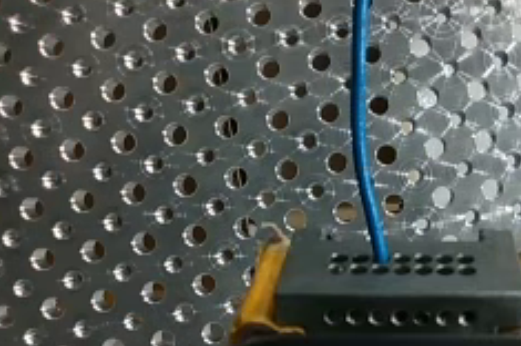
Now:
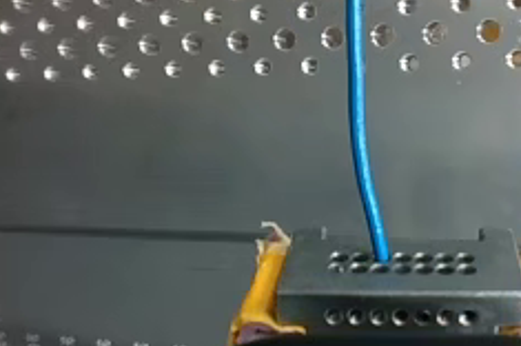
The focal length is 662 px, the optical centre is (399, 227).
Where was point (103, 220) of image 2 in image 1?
out of view
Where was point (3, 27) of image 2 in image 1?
out of view
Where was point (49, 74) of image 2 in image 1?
out of view
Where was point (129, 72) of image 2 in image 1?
out of view
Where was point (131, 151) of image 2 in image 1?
out of view
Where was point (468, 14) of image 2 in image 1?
out of view
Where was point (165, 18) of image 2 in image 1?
out of view
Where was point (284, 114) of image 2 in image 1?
out of view
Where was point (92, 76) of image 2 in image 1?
out of view
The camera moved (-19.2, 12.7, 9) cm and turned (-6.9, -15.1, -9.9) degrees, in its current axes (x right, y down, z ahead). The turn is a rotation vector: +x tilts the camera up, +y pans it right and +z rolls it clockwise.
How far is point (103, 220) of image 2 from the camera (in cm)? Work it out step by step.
In image 1: out of view, so can't triangulate
Depth ≈ 29.8 cm
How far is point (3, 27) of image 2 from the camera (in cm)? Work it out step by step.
In image 1: out of view, so can't triangulate
Depth ≈ 29.2 cm
